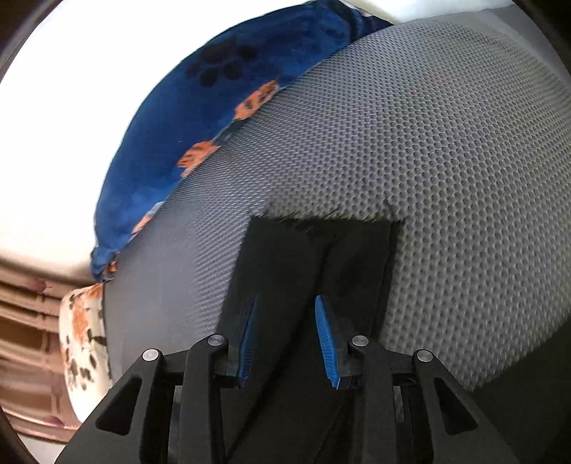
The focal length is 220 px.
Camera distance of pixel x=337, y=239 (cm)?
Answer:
13.3 cm
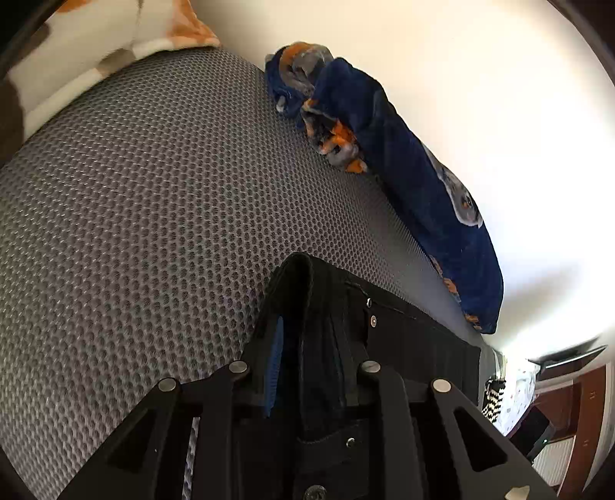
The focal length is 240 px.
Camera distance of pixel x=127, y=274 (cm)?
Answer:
10.7 cm
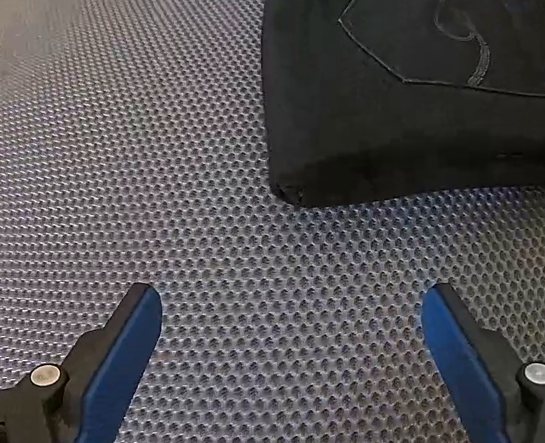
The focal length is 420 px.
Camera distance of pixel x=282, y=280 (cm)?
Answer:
17.9 cm
